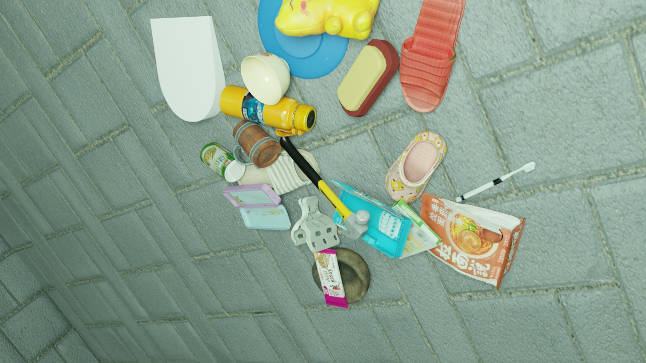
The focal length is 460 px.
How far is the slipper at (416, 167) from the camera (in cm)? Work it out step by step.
Edge pixels: (435, 132), (394, 200)
True size across the line of sight: about 17.3 cm
Size in the image = sqrt((435 - 394)^2 + (200 - 132)^2) = 79 px
Distance from the camera = focal length * true size / size in the image = 460 * 17.3 / 79 = 100.7 cm
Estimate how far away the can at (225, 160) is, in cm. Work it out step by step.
Edge pixels: (203, 146), (242, 177)
True size across the line of sight: about 13.2 cm
Size in the image = sqrt((242 - 203)^2 + (177 - 146)^2) = 50 px
Distance from the camera = focal length * true size / size in the image = 460 * 13.2 / 50 = 121.4 cm
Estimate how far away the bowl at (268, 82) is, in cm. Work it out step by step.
Edge pixels: (266, 52), (266, 104)
True size across the line of sight: about 11.8 cm
Size in the image = 104 - 52 = 52 px
Distance from the camera = focal length * true size / size in the image = 460 * 11.8 / 52 = 104.4 cm
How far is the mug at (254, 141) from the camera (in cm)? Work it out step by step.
Edge pixels: (236, 125), (275, 161)
True size across the line of sight: about 13.3 cm
Size in the image = sqrt((275 - 236)^2 + (161 - 125)^2) = 53 px
Distance from the camera = focal length * true size / size in the image = 460 * 13.3 / 53 = 115.4 cm
